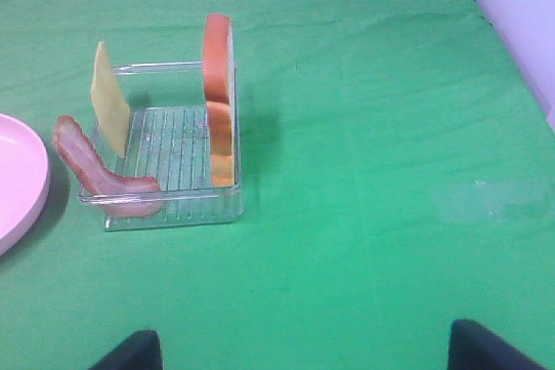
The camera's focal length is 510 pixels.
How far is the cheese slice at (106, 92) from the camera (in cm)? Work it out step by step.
True span ≈ 9.8 cm
Opposite edges: (95, 53), (125, 154)
Apparent span = √((125 − 95)² + (154 − 53)²) = 105 px
Depth = focal length × true span ÷ apparent span = 510 × 9.8 ÷ 105 = 47.6 cm
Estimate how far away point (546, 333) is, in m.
0.394
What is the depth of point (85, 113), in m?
0.561
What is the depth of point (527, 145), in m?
0.532
